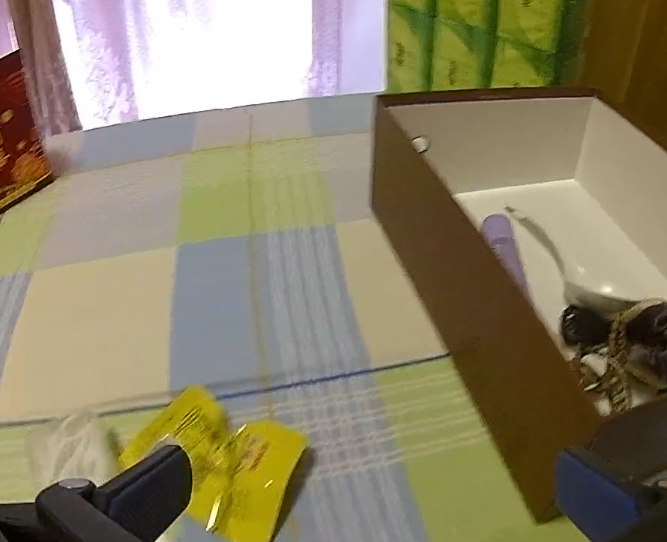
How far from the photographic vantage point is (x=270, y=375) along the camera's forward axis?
1.272ft

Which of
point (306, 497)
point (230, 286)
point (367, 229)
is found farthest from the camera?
point (367, 229)

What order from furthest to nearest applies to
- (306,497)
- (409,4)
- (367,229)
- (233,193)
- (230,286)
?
(409,4) → (233,193) → (367,229) → (230,286) → (306,497)

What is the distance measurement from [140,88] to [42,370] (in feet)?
4.241

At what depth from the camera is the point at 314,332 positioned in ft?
1.369

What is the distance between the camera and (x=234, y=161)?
604 millimetres

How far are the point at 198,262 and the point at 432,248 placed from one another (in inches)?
8.13

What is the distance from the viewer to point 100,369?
1.277ft

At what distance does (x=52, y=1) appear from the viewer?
117.7 cm

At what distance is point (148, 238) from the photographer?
50.5 cm

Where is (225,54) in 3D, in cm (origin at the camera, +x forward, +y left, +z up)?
(145.3, 30.5, 60.2)

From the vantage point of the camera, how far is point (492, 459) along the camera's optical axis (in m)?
0.331

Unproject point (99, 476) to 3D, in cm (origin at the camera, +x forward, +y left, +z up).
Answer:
(30.0, 14.4, -12.1)

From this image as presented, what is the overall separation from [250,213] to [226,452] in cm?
26.8

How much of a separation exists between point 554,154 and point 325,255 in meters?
0.270

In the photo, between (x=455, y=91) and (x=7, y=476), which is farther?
(x=455, y=91)

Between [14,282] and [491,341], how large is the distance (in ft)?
1.375

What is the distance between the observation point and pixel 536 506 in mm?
290

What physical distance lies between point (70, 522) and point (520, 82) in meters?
0.624

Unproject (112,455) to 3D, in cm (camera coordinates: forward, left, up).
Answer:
(31.8, 14.1, -11.3)

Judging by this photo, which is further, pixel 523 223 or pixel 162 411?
pixel 523 223

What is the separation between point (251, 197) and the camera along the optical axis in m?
0.550

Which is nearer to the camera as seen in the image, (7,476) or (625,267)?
(7,476)
